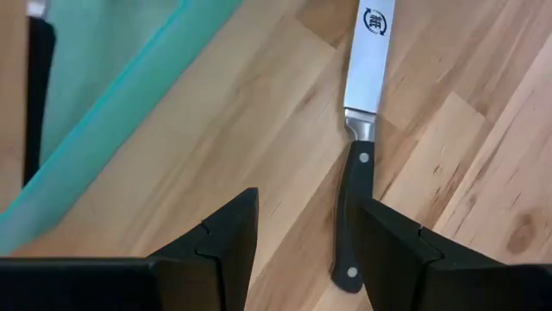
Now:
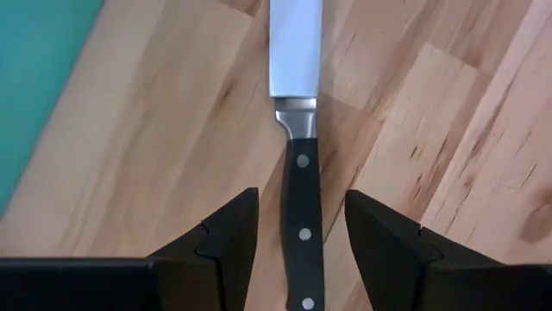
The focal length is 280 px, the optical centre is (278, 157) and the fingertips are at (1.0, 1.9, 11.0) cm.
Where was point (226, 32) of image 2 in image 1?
[316, 55]
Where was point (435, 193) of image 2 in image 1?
[448, 203]
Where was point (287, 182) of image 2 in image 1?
[348, 173]
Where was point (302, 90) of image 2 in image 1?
[366, 106]
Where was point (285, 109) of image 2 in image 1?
[352, 117]
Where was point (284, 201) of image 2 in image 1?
[345, 186]
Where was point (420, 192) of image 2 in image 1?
[438, 201]
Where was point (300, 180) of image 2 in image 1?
[359, 173]
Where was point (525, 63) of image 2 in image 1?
[516, 119]
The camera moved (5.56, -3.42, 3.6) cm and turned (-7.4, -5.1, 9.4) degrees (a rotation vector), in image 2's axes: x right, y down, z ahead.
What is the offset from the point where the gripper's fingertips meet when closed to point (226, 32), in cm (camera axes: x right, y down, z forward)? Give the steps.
Match in image 1: (316, 55)
Lens distortion: small
With the camera's turn undone = (316, 55) rotated by (7.4, 5.1, -9.4) degrees = (323, 3)
Disparity in x = 323 - 226 = 97 px
Pixels from centre = 323 - 278 = 45 px
Depth = (focal length × move right - pixels from centre × move ahead) / disparity = (280 × 5.56 - 45 × 3.6) / 97 = (1556.8 - 162) / 97 = 1394.8 / 97 = 14.4 cm
Right of the camera = (x - centre x) × depth / focal length = (226 - 278) × 14.4 / 280 = -2.7 cm
Down from the camera = (y - centre y) × depth / focal length = (32 - 157) × 14.4 / 280 = -6.4 cm
From the fingertips = (right, down, depth) - fingertips = (-2.7, -6.4, 14.4) - (1.0, 1.9, 11.0) = (-3.7, -8.3, 3.4) cm
Would closing now pinch that exact spot? no
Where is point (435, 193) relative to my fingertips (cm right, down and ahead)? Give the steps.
Match in image 1: (448, 203)
Lens distortion: small
With the camera's turn undone = (448, 203) rotated by (7.4, 5.1, -9.4) degrees = (485, 136)
Disparity in y = 136 - 193 = -57 px
Pixels from centre = 136 - 157 = -21 px
Depth = (focal length × move down - pixels from centre × move ahead) / disparity = (280 × (-3.42) - (-21) × 3.6) / (-57) = (-957.6 - (-75.6)) / (-57) = -882 / (-57) = 15.5 cm
Right of the camera = (x - centre x) × depth / focal length = (435 - 278) × 15.5 / 280 = 8.7 cm
Down from the camera = (y - centre y) × depth / focal length = (193 - 157) × 15.5 / 280 = 2.0 cm
From the fingertips = (right, down, depth) - fingertips = (8.7, 2.0, 15.5) - (1.0, 1.9, 11.0) = (7.7, 0.1, 4.5) cm
Would closing now pinch that exact spot? no
